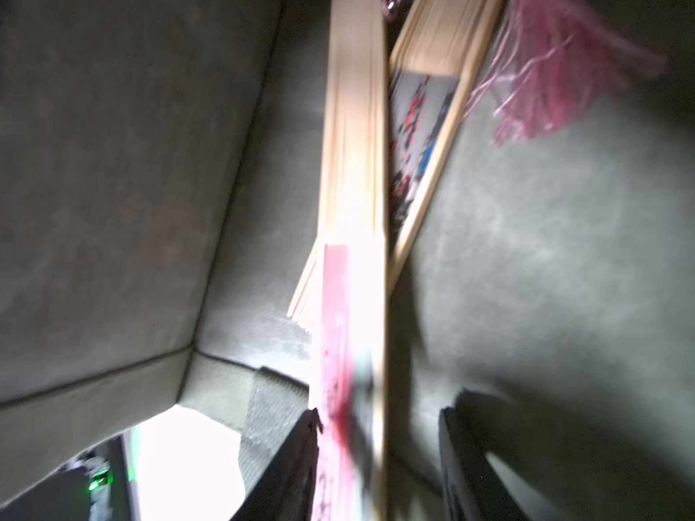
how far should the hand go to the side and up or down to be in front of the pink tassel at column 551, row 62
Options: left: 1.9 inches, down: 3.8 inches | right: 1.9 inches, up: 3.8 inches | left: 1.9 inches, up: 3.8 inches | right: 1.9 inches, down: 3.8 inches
right: 1.9 inches, up: 3.8 inches
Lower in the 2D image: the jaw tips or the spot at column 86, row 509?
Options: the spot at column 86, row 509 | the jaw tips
the spot at column 86, row 509
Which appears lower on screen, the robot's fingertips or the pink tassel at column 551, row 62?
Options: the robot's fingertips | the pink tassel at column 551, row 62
the robot's fingertips
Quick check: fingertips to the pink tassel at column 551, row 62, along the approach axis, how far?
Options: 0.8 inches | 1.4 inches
1.4 inches
